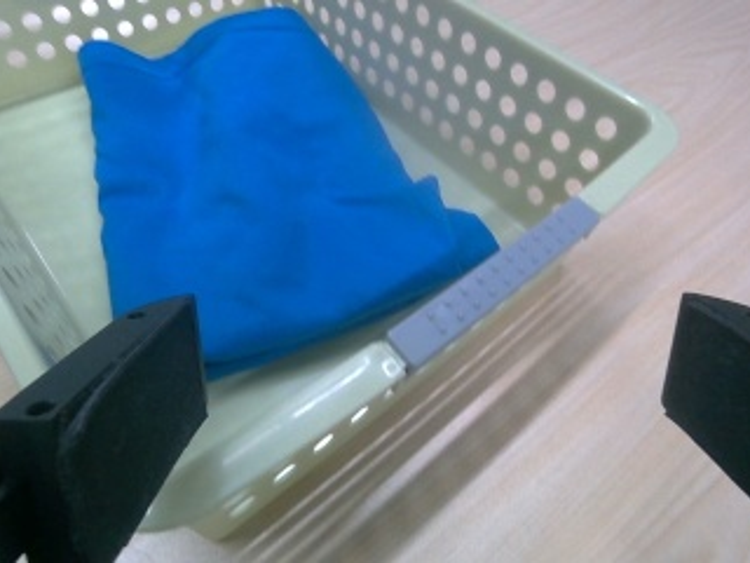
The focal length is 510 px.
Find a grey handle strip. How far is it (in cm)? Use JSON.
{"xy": [467, 301], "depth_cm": 12.8}
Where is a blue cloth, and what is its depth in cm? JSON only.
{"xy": [270, 216], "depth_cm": 21.2}
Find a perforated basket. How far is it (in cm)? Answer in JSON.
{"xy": [537, 141], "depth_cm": 22.7}
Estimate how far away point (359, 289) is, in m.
0.20
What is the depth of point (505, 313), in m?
0.23
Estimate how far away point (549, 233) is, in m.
0.14
